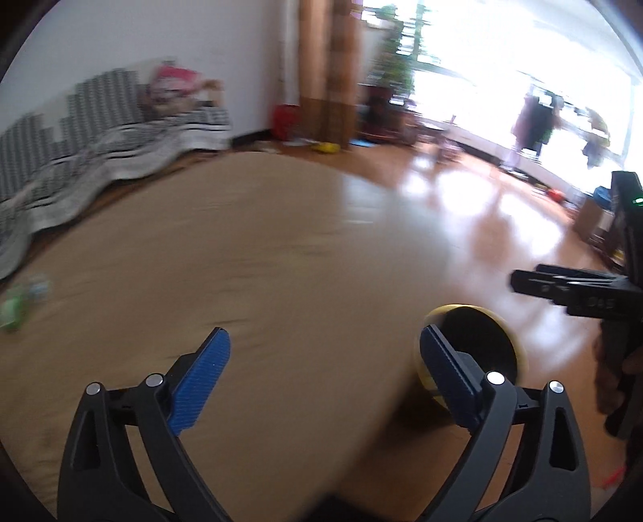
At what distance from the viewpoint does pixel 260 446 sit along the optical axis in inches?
4.77

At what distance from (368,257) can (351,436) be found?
0.589ft

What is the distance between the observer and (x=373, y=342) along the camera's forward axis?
0.612 feet

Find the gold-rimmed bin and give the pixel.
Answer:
(474, 345)

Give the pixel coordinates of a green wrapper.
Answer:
(16, 305)

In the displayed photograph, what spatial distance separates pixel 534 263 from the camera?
0.987 meters

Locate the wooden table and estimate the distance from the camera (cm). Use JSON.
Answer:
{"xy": [225, 281], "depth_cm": 22.5}

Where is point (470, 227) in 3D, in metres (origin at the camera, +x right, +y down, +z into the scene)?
(0.812, -0.181, 1.173)

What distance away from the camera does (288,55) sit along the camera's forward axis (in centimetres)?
170.5

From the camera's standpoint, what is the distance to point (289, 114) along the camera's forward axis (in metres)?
1.987

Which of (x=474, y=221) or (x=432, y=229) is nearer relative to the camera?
(x=432, y=229)

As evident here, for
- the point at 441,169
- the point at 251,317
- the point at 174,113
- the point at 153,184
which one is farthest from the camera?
the point at 441,169

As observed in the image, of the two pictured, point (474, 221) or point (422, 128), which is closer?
point (474, 221)

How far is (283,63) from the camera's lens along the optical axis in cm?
177.7

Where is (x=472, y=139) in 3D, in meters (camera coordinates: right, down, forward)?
(1.875, -1.513, 2.385)

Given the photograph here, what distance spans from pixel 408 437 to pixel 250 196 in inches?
13.96

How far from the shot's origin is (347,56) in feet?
4.638

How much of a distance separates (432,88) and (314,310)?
3219 millimetres

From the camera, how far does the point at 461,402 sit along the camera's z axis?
2.44 inches

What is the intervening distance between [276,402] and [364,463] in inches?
2.89
